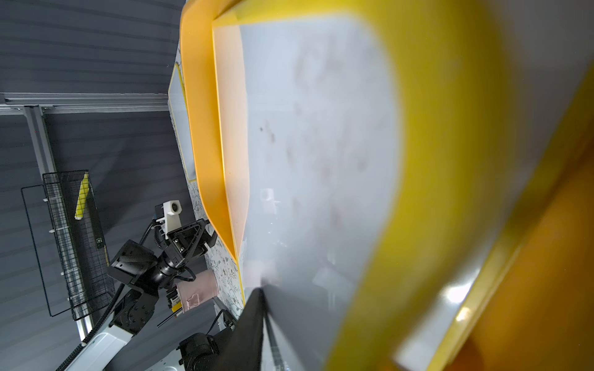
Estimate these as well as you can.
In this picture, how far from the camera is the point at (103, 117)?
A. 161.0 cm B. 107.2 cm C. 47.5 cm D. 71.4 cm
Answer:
D
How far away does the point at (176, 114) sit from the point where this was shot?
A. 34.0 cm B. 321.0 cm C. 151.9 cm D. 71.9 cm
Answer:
D
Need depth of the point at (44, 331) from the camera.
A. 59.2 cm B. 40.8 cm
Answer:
A
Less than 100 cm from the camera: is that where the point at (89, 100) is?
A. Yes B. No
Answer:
A
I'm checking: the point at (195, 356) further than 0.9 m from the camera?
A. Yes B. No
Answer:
B
